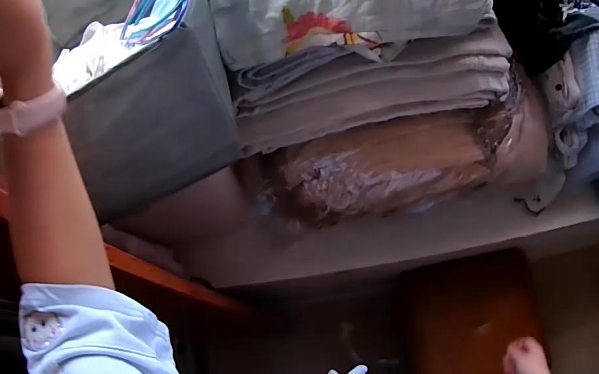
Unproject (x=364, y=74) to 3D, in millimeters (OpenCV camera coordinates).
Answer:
(110, -192, 664)

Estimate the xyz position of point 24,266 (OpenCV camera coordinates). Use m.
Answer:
(-0.206, 0.057, 0.247)

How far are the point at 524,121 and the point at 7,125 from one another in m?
0.78

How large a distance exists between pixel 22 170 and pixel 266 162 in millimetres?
541

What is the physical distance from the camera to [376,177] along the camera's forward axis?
705 mm

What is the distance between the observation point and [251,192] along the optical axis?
30.23 inches

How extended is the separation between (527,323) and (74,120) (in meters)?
1.14

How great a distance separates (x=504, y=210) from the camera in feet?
2.76

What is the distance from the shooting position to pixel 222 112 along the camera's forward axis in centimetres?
50.3

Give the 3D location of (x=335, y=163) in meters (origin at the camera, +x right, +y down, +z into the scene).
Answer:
(0.064, -0.041, 0.709)

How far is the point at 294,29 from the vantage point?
561mm

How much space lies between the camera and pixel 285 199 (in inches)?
29.91

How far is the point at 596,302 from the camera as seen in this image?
1.16 m

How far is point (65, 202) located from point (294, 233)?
0.59m

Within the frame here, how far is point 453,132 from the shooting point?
680mm

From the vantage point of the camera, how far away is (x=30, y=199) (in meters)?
0.24
